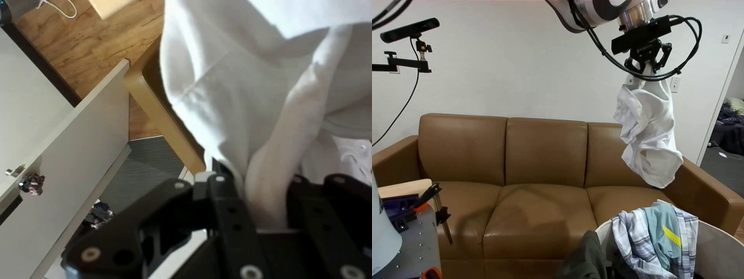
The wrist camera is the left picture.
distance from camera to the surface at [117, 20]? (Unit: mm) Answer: 1708 millimeters
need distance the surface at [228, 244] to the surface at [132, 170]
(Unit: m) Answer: 2.84 meters
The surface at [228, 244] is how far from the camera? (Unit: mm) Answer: 81 millimeters
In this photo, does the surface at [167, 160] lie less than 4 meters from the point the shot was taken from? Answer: yes
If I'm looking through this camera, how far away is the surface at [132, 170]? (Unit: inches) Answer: 112 inches
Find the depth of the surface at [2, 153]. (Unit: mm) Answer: 1874 millimeters
